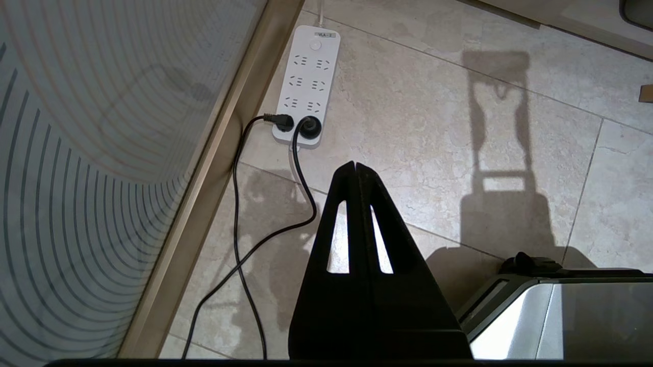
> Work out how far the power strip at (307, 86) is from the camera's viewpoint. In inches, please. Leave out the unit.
23.7
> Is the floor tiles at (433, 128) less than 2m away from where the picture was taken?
yes
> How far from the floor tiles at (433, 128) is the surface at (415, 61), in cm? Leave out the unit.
13.7
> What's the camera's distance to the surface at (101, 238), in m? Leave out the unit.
0.350
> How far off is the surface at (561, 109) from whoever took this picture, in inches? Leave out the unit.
25.1
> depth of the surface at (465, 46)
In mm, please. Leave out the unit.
648
